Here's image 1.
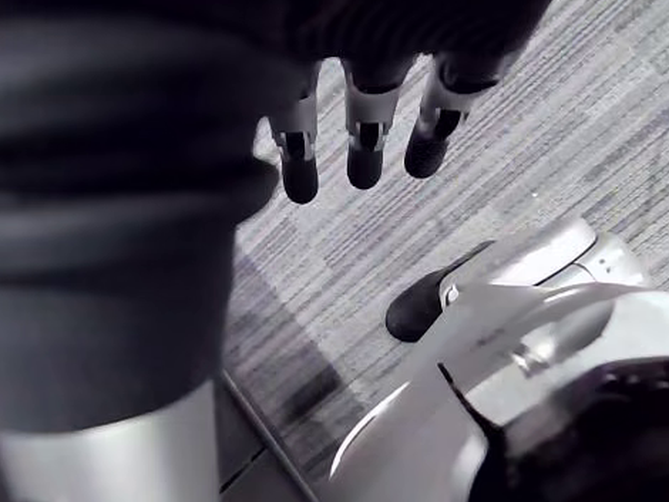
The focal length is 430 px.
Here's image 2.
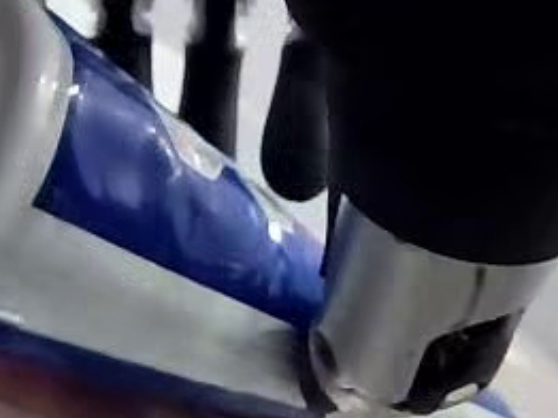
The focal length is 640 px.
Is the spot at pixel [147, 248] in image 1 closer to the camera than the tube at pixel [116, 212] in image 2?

yep

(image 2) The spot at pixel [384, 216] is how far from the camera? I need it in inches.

2.8

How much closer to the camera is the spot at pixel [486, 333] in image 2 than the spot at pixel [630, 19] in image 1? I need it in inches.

18.7

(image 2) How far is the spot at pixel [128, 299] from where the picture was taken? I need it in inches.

3.3

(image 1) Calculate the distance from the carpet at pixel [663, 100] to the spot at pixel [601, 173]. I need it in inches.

4.3

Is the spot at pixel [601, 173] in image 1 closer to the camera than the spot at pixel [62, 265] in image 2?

nope

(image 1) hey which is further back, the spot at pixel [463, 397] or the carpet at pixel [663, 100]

carpet at pixel [663, 100]

